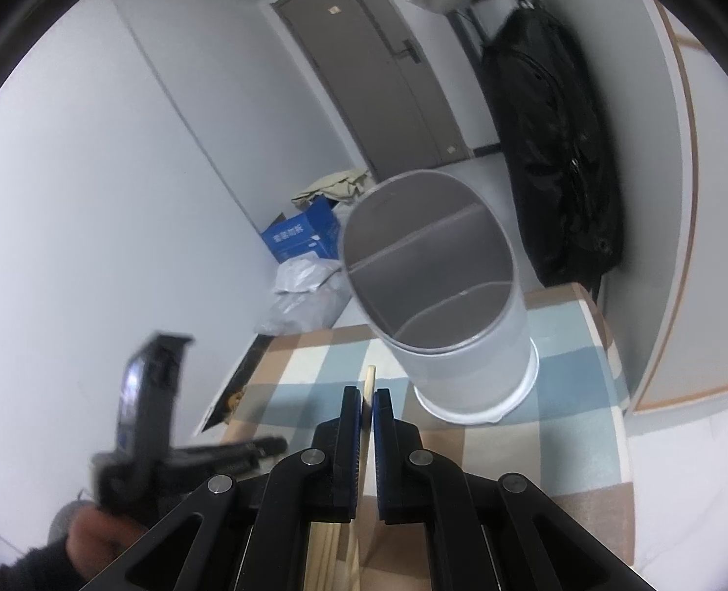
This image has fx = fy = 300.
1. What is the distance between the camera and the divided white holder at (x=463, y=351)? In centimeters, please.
16.7 centimeters
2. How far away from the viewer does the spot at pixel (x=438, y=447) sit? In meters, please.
0.224 meters
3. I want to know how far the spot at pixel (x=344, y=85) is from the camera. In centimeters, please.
204.0 centimeters
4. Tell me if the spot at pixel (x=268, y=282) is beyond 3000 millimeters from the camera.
No
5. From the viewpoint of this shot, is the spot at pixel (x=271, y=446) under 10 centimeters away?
No
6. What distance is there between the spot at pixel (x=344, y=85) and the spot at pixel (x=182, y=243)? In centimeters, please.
189.4 centimeters
